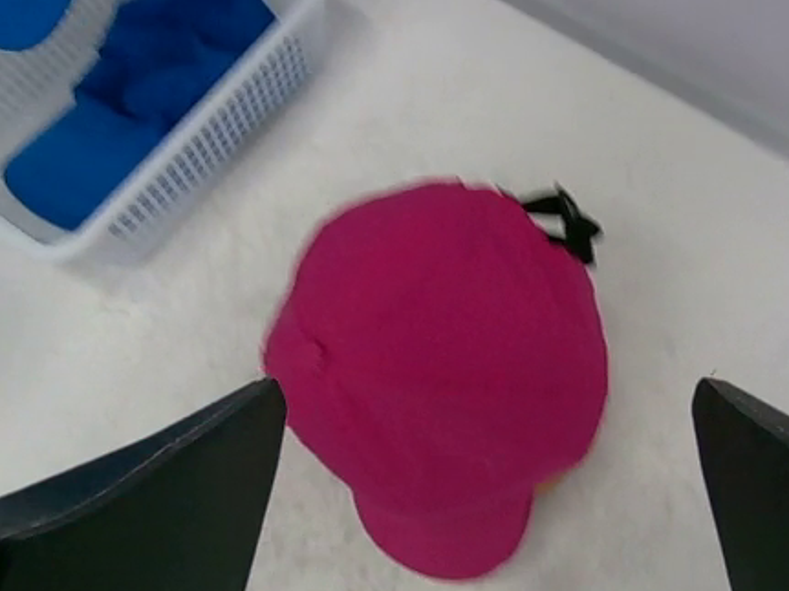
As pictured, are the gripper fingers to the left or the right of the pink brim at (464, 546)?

right

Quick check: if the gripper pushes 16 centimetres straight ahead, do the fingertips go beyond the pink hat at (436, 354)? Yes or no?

yes

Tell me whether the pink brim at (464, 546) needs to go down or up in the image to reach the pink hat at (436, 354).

up

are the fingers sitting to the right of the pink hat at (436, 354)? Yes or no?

yes

